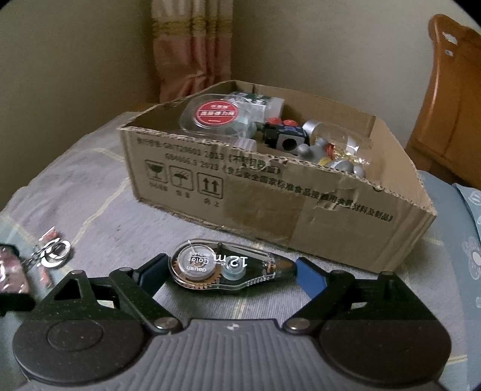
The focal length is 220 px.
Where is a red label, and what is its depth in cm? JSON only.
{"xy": [214, 112], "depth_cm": 21.5}
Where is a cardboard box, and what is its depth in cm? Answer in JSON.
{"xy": [270, 204], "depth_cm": 15.0}
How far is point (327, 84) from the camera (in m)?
0.699
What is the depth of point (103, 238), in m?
0.168
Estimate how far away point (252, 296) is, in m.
0.144
